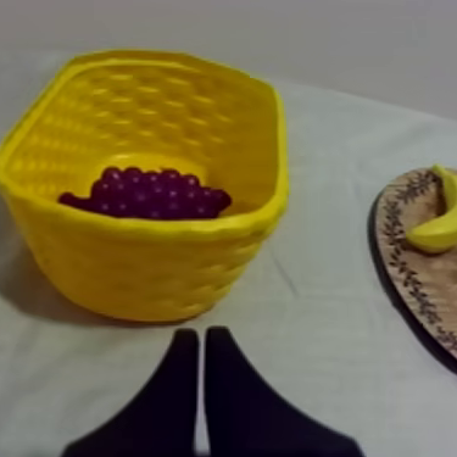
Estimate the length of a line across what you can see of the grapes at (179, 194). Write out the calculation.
Actual span ≈ 11.9 cm
Edge pixels: (91, 191), (229, 196)
Apparent span = √((229 − 91)² + (196 − 191)²) = 138 px
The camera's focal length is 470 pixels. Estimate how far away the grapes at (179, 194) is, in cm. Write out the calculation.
Depth = focal length × actual span / apparent span = 470 × 11.9 / 138 = 40.5 cm
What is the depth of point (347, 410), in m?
0.297
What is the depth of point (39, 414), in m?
0.277
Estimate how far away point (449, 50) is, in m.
0.603
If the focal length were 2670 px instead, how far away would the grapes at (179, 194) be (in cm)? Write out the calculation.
Depth = focal length × actual span / apparent span = 2670 × 11.9 / 138 = 230.2 cm
